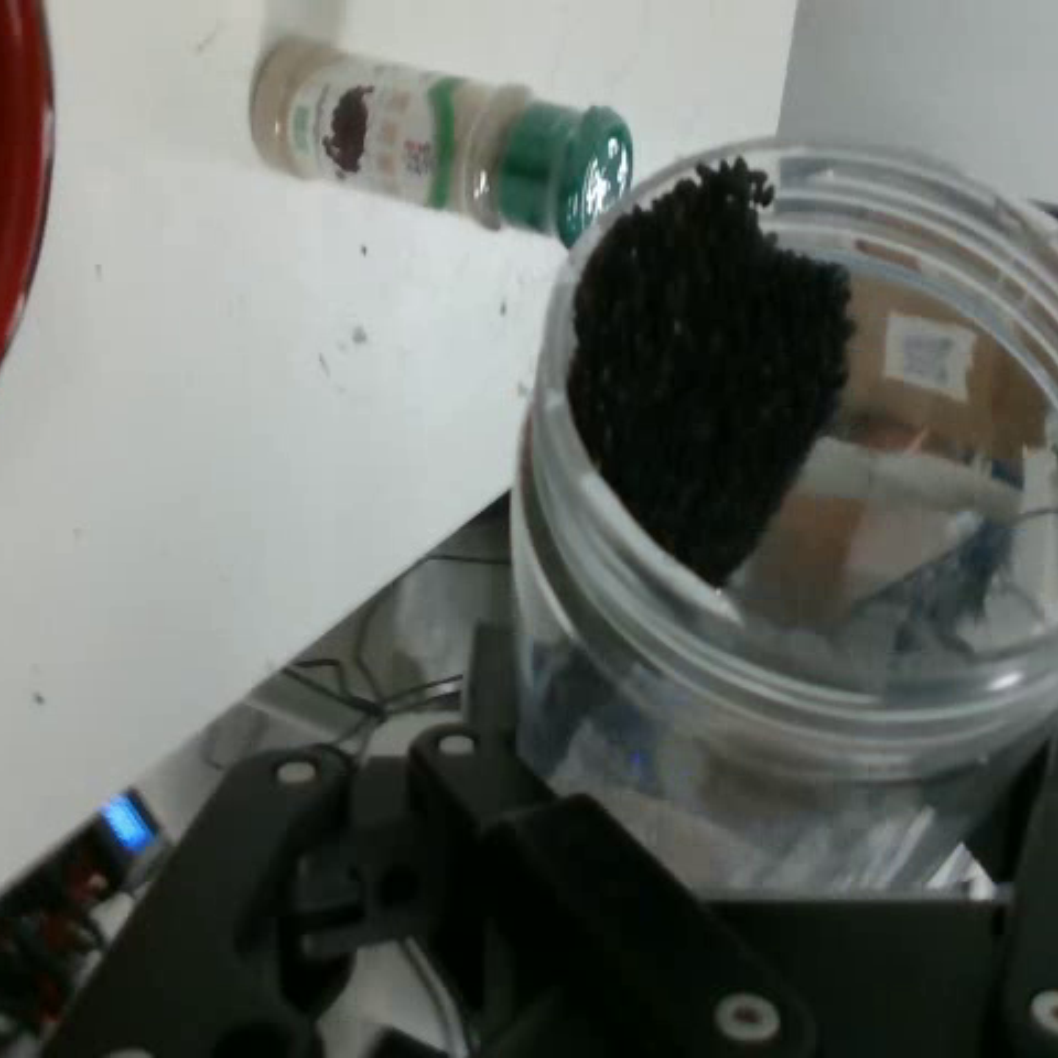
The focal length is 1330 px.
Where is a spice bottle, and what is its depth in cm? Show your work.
Pixel: (510, 159)
Endpoints: (427, 205), (455, 78)
Apparent span = √((455 - 427)² + (205 - 78)²) = 130 px
True span ≈ 3.3 cm
Distance = focal length · true span / apparent span = 1330 · 3.3 / 130 = 33.8 cm
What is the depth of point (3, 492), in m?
0.34
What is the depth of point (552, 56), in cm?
51.1
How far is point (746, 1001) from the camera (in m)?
0.09
